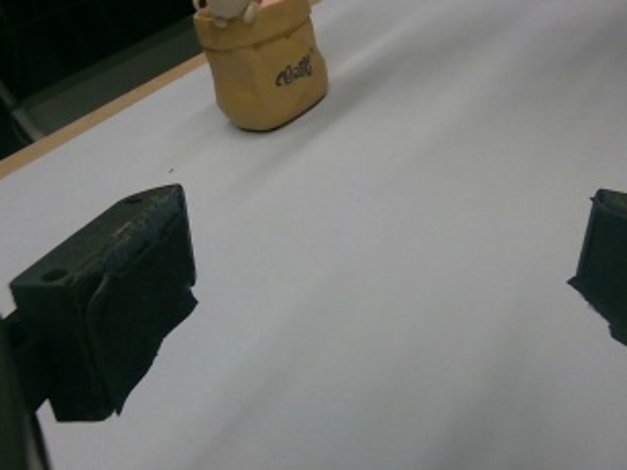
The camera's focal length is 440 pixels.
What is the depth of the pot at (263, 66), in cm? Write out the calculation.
Physical span ≈ 7.3 cm
Edges: (210, 63), (314, 37)
Span in the image = √((314 - 210)² + (63 - 37)²) = 107 px
Depth = focal length · physical span / span in the image = 440 · 7.3 / 107 = 30.0 cm
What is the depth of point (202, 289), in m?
0.213
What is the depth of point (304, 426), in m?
0.153
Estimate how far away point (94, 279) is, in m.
0.067
